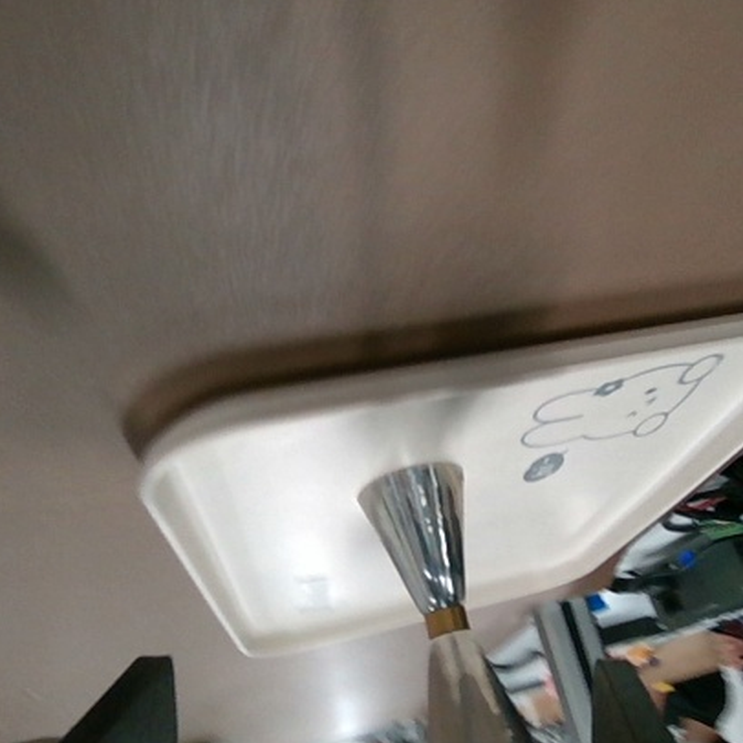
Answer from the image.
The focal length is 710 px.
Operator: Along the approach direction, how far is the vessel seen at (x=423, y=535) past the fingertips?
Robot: 3.2 in.
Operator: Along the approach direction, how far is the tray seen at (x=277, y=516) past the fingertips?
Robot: 3.7 in.
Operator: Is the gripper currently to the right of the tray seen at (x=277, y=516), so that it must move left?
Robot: Yes.
